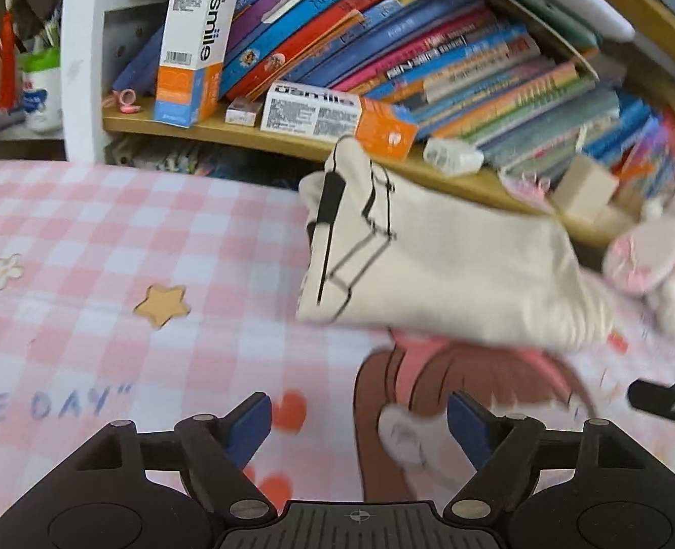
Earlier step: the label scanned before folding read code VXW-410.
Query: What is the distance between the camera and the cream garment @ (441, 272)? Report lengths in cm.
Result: 23.2 centimeters
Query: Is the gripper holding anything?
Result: No, the gripper is open and holding nothing.
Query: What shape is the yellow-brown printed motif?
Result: a five-pointed star
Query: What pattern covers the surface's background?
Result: pink and white checks
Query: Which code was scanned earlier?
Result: VXW-410
